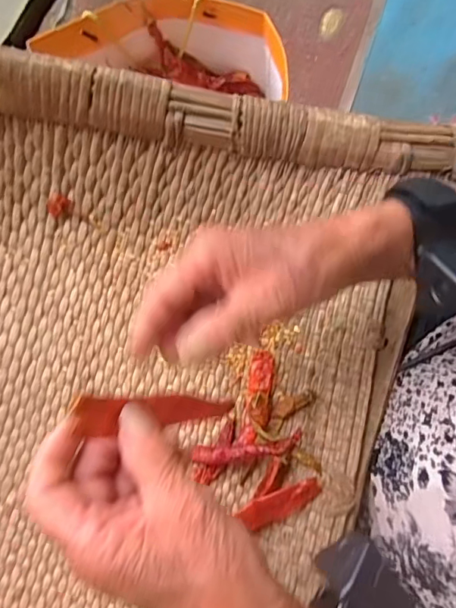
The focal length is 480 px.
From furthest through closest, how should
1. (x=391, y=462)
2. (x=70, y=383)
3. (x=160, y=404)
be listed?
(x=70, y=383), (x=391, y=462), (x=160, y=404)

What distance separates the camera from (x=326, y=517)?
32.8 centimetres

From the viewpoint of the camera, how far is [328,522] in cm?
32.7

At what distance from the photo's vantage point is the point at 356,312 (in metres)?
0.366

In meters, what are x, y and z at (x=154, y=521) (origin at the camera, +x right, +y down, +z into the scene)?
(-0.032, 0.094, 0.210)

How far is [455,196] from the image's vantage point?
10.36 inches

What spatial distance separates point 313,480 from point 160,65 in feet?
1.740

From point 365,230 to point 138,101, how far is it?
193 millimetres

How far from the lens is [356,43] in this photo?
2.833 feet

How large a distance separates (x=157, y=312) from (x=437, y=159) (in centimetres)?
24.8

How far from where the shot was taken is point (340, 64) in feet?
2.829

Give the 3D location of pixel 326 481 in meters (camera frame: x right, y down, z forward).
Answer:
(0.067, 0.121, 0.332)

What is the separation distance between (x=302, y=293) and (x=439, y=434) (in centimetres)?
12.9

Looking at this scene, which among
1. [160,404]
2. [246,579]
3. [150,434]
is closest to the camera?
[246,579]

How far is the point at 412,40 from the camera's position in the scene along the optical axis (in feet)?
2.762

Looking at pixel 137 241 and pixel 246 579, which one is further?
pixel 137 241

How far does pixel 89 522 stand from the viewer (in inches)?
8.26

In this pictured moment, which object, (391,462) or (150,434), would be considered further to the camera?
(391,462)

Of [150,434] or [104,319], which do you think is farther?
[104,319]

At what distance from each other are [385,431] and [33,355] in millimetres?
272

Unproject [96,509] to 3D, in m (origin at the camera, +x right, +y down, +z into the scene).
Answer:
(-0.060, 0.093, 0.219)

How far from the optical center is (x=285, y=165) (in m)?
0.373

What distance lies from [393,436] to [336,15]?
0.813 m
